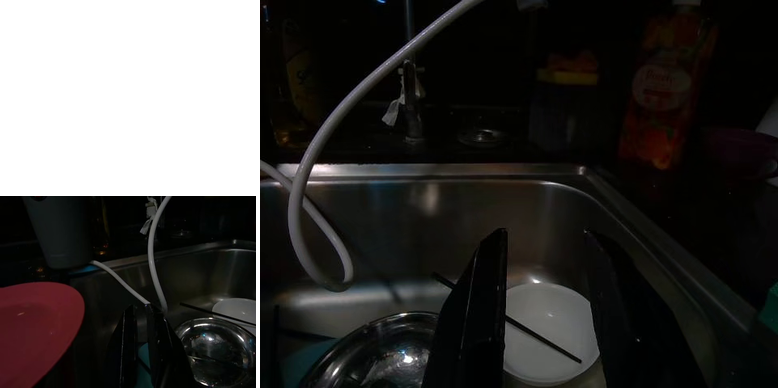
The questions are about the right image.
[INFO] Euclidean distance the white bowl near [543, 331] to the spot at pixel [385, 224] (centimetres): 26.0
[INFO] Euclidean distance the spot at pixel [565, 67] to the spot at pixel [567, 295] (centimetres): 32.8
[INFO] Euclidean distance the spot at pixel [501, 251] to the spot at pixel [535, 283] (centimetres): 41.5
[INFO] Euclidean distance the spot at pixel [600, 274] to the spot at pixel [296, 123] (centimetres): 47.4
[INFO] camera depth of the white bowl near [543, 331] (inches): 16.7
